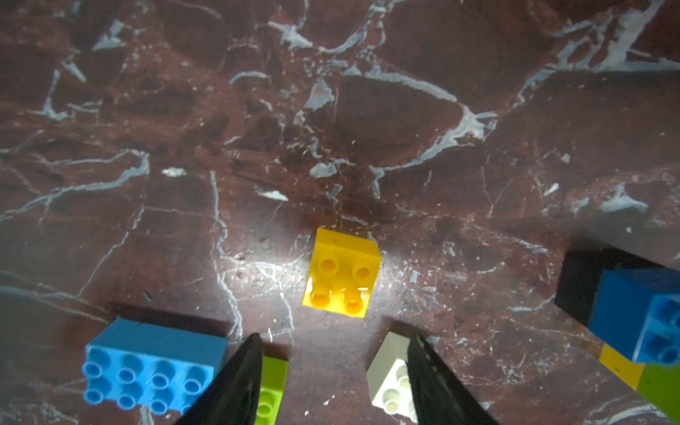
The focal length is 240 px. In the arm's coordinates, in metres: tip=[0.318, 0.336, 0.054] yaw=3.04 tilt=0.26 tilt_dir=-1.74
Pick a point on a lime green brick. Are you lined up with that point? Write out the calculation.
Lime green brick: at (275, 368)
Going straight down, the gripper lands at: (335, 311)
Offset right in the image ≈ -0.036 m
Offset up in the image ≈ -0.046 m
Image right, in the arm's axes = (cos(yaw), sin(yaw)) = (cos(3.04), sin(3.04)) = (-0.995, 0.101)
Image up, in the arm's axes = (-sin(yaw), cos(yaw)) = (-0.101, -0.995)
Move = offset right · image right + offset up · image up = -0.036 · (-0.995, 0.101) + (-0.046) · (-0.101, -0.995) = (0.040, 0.042) m
New position = tip + move = (0.318, 0.336) + (0.040, 0.042) = (0.358, 0.378) m
Length of the move = √(0.040² + 0.042²) = 0.058 m
Lined up (within 0.02 m)? 0.058 ≥ 0.02, so no
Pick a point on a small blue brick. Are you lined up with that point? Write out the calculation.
Small blue brick: at (154, 366)
Going straight down, the gripper lands at: (335, 311)
Offset right in the image ≈ -0.093 m
Offset up in the image ≈ -0.031 m
Image right, in the arm's axes = (cos(yaw), sin(yaw)) = (cos(3.04), sin(3.04)) = (-0.995, 0.101)
Image up, in the arm's axes = (-sin(yaw), cos(yaw)) = (-0.101, -0.995)
Move = offset right · image right + offset up · image up = -0.093 · (-0.995, 0.101) + (-0.031) · (-0.101, -0.995) = (0.096, 0.021) m
New position = tip + move = (0.318, 0.336) + (0.096, 0.021) = (0.414, 0.357) m
Length of the move = √(0.096² + 0.021²) = 0.098 m
Lined up (within 0.02 m)? 0.098 ≥ 0.02, so no
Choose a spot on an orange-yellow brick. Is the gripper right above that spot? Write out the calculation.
Orange-yellow brick: at (345, 257)
Going straight down, the gripper lands at: (335, 311)
Offset right in the image ≈ 0.004 m
Offset up in the image ≈ 0.027 m
Image right, in the arm's axes = (cos(yaw), sin(yaw)) = (cos(3.04), sin(3.04)) = (-0.995, 0.101)
Image up, in the arm's axes = (-sin(yaw), cos(yaw)) = (-0.101, -0.995)
Move = offset right · image right + offset up · image up = 0.004 · (-0.995, 0.101) + 0.027 · (-0.101, -0.995) = (-0.007, -0.026) m
New position = tip + move = (0.318, 0.336) + (-0.007, -0.026) = (0.311, 0.310) m
Length of the move = √((-0.007)² + (-0.026)²) = 0.027 m
Lined up (within 0.02 m)? 0.027 ≥ 0.02, so no
